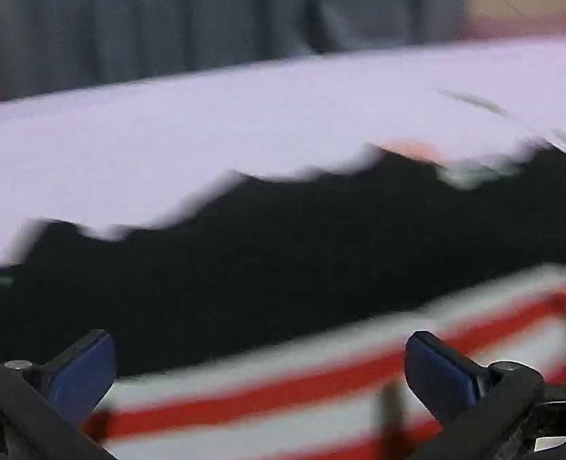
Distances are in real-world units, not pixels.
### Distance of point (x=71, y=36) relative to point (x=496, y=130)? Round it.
The segment joining point (x=496, y=130) and point (x=71, y=36) has a length of 132 cm.

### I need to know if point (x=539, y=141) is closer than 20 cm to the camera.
No.

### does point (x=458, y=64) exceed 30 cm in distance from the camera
Yes.

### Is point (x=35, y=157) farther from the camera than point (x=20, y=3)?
No.

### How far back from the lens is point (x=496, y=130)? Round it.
As far as I can tell, point (x=496, y=130) is 34 cm from the camera.

